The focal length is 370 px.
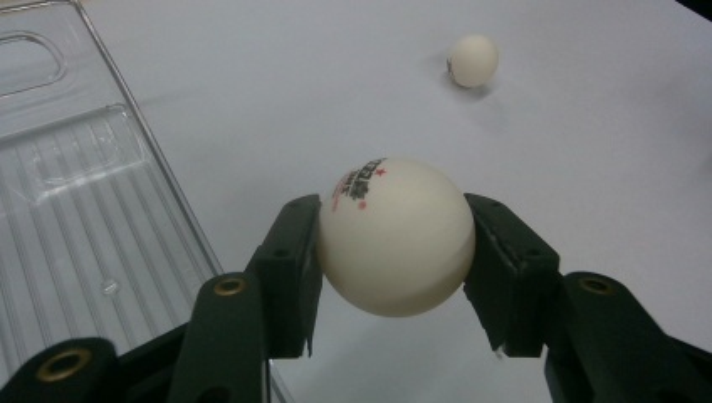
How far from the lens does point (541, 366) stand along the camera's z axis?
199 millimetres

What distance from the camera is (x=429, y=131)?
0.902 feet

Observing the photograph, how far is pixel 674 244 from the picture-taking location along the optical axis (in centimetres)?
25.6

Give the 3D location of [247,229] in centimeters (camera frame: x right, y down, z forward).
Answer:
(-6.4, 1.6, 21.4)

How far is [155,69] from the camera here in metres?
0.267

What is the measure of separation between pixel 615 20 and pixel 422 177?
0.465 meters

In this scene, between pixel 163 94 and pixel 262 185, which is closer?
pixel 262 185

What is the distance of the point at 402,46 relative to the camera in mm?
323

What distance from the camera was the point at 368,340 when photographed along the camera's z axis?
0.193 metres

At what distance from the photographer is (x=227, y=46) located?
290 millimetres

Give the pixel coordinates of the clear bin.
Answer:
(76,209)

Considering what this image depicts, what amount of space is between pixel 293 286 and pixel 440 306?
0.503ft

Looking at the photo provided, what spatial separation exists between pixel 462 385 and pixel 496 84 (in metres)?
0.242

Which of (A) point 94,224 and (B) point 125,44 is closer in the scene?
(A) point 94,224

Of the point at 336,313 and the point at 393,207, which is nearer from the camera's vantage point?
the point at 393,207

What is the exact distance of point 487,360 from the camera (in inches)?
7.75

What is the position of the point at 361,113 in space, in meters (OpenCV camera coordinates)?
(0.004, -0.067, 0.275)

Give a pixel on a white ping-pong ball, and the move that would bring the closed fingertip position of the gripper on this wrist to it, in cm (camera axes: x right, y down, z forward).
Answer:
(397, 235), offset (-0.2, -0.1, -4.5)

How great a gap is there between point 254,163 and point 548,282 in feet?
0.677
